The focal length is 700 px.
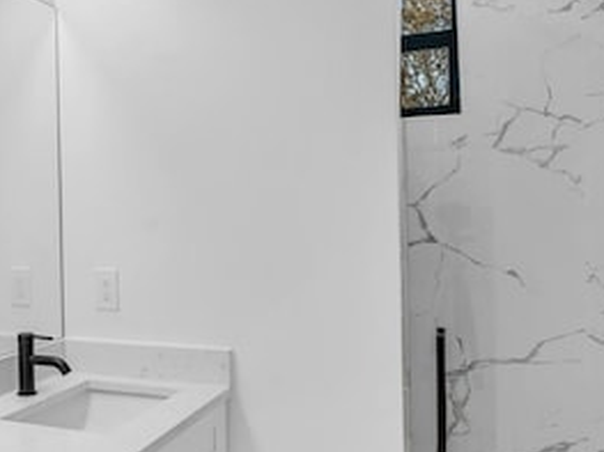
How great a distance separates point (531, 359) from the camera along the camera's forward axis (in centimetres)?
231

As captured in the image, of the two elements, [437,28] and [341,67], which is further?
[437,28]

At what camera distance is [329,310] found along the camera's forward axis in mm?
1857

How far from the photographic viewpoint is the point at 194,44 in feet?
6.24

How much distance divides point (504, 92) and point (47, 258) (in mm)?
1438

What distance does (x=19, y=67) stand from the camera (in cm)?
188

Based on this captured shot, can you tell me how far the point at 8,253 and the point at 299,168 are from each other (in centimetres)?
83

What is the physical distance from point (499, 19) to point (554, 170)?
1.53ft

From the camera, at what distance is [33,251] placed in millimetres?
1904

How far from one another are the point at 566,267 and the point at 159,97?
1.28 metres

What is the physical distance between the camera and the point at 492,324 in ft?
7.70

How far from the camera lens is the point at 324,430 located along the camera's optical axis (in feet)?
6.11

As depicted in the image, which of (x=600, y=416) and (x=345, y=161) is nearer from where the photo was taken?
(x=345, y=161)

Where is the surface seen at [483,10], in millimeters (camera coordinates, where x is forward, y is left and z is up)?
(2203, -502, 628)

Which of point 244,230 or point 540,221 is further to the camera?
point 540,221

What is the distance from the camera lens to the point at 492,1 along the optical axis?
220 cm

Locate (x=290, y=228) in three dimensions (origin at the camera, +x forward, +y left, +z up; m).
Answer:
(1.87, 0.04, -0.01)

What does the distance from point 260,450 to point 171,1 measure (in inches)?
49.1

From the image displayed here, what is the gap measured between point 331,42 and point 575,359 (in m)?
1.17

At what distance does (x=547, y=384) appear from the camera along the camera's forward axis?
2291 millimetres

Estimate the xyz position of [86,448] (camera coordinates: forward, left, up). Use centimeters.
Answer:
(134, 43, -44)
